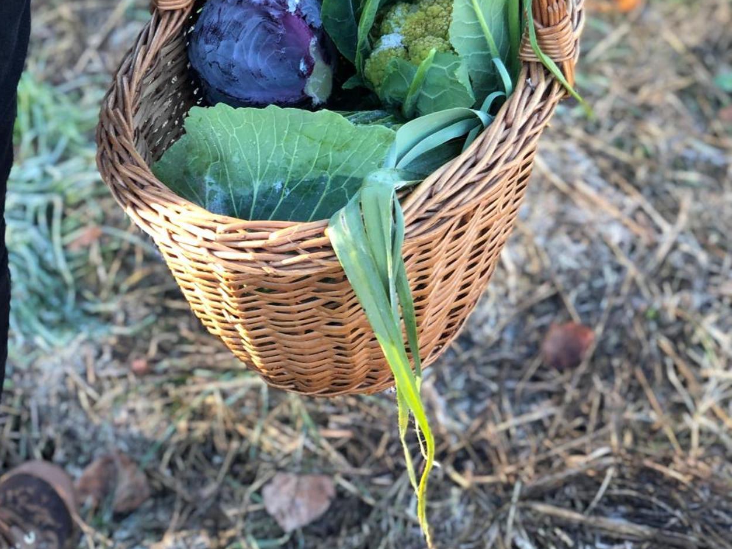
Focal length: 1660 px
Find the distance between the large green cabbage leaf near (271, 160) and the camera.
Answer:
1.11 m
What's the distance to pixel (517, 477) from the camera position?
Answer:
1.40 m
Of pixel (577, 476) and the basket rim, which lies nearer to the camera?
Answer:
the basket rim
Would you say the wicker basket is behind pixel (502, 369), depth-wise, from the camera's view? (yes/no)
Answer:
no
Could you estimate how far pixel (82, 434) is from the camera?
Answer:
1.49 m
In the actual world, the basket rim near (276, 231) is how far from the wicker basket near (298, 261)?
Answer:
0.02 m
